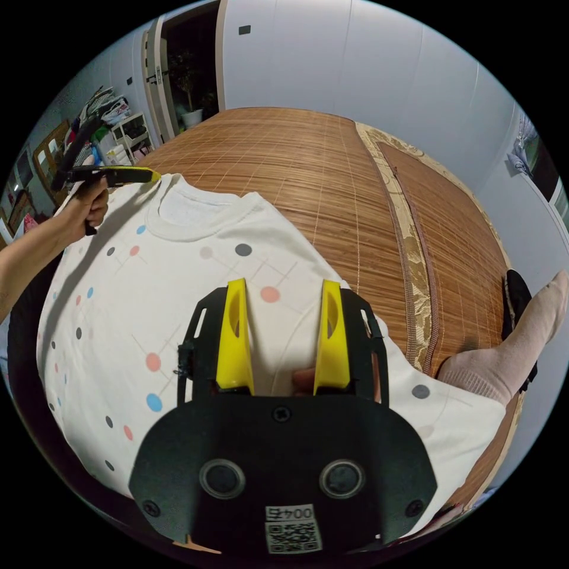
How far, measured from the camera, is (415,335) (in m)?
0.190

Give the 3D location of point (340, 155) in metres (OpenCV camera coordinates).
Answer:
(0.164, -0.405, 0.396)

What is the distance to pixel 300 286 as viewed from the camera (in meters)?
0.202

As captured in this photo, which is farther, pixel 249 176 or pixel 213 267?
pixel 249 176

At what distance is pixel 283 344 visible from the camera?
0.570 ft

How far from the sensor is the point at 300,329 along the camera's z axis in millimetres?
180

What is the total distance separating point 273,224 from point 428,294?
276 mm

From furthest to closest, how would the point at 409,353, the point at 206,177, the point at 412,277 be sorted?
the point at 206,177 → the point at 412,277 → the point at 409,353

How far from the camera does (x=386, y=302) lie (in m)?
0.207

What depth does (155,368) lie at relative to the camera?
0.493ft

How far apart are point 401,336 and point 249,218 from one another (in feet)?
0.910

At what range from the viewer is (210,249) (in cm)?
22.2

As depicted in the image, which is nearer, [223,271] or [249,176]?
[223,271]

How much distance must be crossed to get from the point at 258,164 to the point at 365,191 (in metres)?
0.263

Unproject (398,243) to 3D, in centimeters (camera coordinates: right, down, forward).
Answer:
(20.1, -8.3, 25.6)

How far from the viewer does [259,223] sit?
0.766ft

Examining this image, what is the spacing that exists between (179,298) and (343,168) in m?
0.465

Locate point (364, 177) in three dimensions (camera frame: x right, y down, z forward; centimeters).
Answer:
(19.9, -28.6, 34.5)

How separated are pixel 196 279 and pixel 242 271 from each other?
63 millimetres

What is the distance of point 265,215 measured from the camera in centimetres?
23.8

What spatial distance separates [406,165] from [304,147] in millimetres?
449

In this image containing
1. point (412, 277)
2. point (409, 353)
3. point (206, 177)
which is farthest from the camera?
point (206, 177)

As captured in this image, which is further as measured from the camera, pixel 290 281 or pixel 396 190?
pixel 396 190
